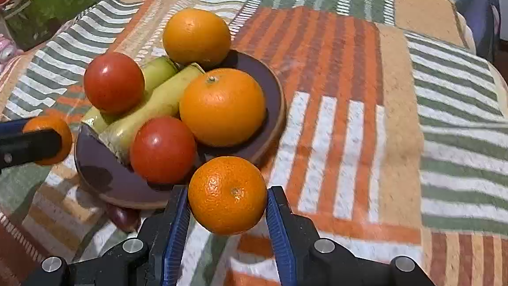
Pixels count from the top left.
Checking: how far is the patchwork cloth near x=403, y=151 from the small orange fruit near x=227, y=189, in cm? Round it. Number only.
15
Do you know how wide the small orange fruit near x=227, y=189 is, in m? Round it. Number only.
0.03
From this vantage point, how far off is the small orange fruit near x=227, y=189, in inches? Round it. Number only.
4
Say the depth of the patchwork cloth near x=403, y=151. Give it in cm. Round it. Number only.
17
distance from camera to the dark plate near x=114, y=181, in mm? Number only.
199
